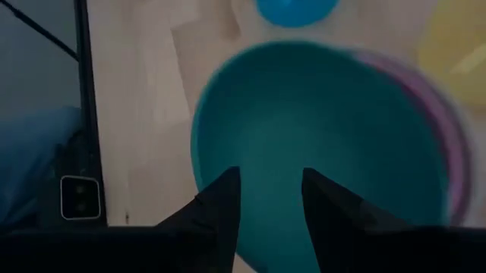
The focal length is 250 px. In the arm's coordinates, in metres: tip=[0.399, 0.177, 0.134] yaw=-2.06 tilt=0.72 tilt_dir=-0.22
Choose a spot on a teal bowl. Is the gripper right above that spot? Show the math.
Teal bowl: at (299, 110)
Where the gripper would land: (281, 194)
Error right in the image ~ 0.015 m
Error up in the image ~ 0.061 m
Image right, in the arm's axes = (cos(yaw), sin(yaw)) = (cos(-2.06), sin(-2.06)) = (-0.470, -0.883)
Image up, in the arm's axes = (-sin(yaw), cos(yaw)) = (0.883, -0.470)
Move = error right * image right + error up * image up = 0.015 * (-0.470, -0.883) + 0.061 * (0.883, -0.470) = (0.047, -0.042) m
Target = tip + move = (0.399, 0.177) + (0.047, -0.042) = (0.446, 0.135) m
Distance to move = sqrt(0.047**2 + (-0.042)**2) = 0.063 m
Lined up (within 0.02 m)? 0.063 >= 0.02, so no
